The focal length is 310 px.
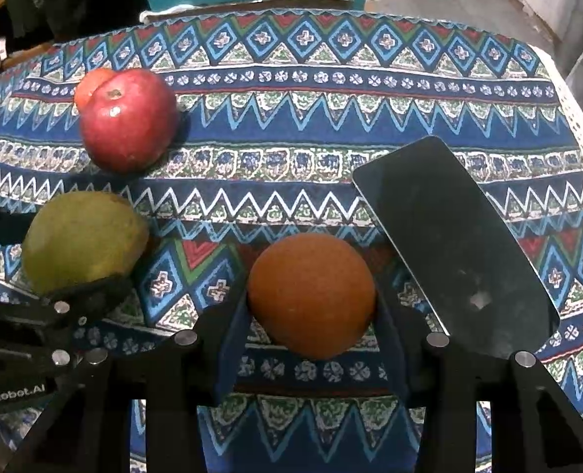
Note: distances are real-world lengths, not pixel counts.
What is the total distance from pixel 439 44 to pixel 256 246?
231 mm

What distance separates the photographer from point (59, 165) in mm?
201

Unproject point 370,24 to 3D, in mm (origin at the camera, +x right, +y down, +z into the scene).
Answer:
(68, -185, 216)

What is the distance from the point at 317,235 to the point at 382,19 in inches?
9.17

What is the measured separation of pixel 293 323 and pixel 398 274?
0.095m

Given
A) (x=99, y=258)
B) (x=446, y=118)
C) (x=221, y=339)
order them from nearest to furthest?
(x=221, y=339)
(x=99, y=258)
(x=446, y=118)

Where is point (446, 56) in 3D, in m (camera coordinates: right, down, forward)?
(0.135, -0.154, 0.209)

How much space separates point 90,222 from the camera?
5.08 inches

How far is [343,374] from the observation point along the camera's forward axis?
0.483 ft

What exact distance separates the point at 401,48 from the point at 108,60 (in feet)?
0.931

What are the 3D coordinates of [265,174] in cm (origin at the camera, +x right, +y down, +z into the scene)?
(-1.7, -4.1, 19.7)

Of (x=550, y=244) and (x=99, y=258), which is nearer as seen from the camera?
(x=99, y=258)

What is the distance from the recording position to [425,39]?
0.210 meters

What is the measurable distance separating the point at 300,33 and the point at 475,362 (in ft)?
0.861

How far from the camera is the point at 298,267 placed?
0.322ft

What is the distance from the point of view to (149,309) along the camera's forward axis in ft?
0.544

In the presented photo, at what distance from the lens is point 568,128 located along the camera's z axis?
16.8cm

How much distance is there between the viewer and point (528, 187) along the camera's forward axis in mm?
168

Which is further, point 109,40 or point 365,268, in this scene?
point 109,40

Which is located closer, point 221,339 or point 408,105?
point 221,339

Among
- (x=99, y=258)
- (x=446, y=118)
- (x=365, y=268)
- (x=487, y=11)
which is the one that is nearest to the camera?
(x=365, y=268)

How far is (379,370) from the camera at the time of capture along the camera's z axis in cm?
14.7

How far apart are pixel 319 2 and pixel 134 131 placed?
1.250 ft
